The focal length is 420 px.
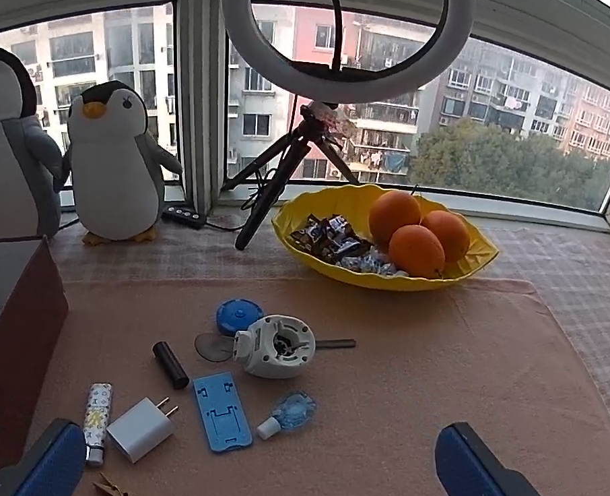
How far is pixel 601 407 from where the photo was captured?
1.259 ft

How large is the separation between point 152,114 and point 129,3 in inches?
7.05

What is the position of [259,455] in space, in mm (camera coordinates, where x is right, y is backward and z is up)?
(-35, -312, -171)

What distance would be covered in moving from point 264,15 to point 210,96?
0.141m

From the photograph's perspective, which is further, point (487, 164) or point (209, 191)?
point (487, 164)

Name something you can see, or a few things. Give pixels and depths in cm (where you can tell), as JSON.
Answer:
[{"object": "black cylinder", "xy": [170, 364], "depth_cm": 36.0}, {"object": "small clear blue bottle", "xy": [288, 415]}, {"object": "white round adapter", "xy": [278, 346], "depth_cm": 38.0}, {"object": "yellow fruit bowl", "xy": [473, 267], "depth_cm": 53.2}, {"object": "white charger plug", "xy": [141, 428], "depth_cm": 29.2}, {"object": "blue phone stand", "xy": [221, 413], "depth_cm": 33.5}]

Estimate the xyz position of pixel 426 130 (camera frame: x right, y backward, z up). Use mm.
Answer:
(210, -674, 204)

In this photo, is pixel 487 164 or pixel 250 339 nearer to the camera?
pixel 250 339

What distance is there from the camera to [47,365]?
346 millimetres

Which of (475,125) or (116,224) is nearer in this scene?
(116,224)

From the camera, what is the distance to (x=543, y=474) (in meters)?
0.312

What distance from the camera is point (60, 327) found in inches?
15.31

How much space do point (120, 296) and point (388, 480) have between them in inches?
13.80

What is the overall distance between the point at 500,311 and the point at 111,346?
0.474 metres

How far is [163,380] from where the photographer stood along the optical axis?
36.1 centimetres

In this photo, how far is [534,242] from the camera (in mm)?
684

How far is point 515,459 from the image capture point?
32.7 centimetres

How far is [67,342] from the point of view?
37.9cm
